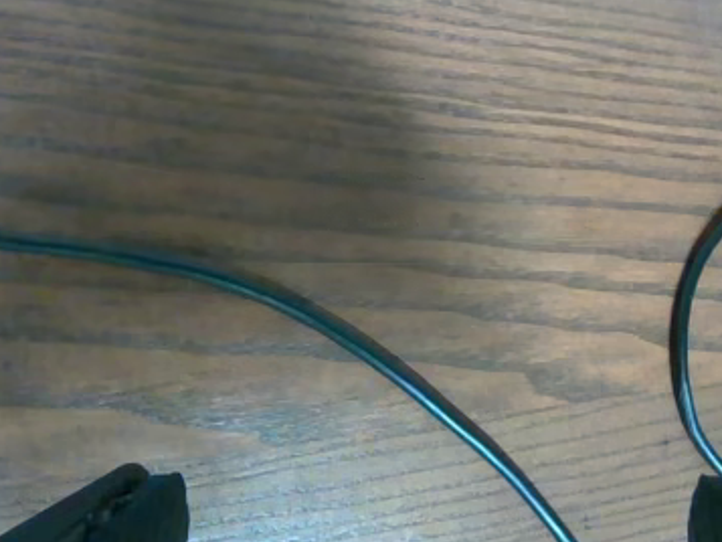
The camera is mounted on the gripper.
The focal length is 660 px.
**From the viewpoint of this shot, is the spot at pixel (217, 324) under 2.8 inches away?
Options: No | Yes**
No

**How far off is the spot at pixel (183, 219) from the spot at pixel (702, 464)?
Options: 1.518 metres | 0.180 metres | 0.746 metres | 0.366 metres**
0.180 metres

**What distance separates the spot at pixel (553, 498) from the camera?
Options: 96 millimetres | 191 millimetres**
191 millimetres

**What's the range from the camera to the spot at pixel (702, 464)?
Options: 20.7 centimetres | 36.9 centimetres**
20.7 centimetres

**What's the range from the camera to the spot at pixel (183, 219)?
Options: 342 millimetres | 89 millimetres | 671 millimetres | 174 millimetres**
174 millimetres

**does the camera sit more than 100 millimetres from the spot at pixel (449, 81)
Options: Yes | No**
Yes

